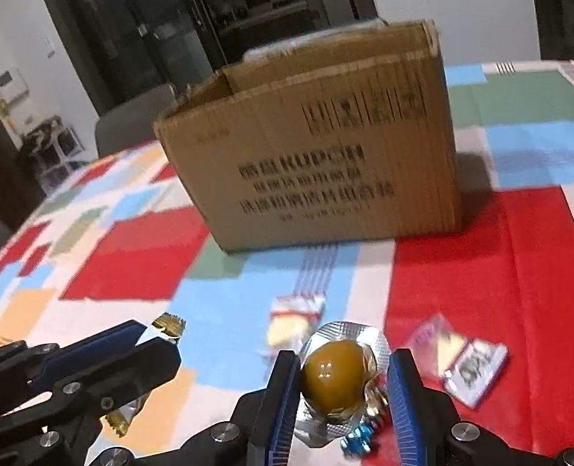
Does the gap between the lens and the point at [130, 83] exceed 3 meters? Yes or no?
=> No
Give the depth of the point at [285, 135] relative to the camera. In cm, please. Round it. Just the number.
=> 27
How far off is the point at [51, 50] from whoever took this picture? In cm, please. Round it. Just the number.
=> 169
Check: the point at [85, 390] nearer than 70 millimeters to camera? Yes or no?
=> No
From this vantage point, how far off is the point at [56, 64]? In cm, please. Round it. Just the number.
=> 175
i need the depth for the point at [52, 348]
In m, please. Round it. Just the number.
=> 0.14
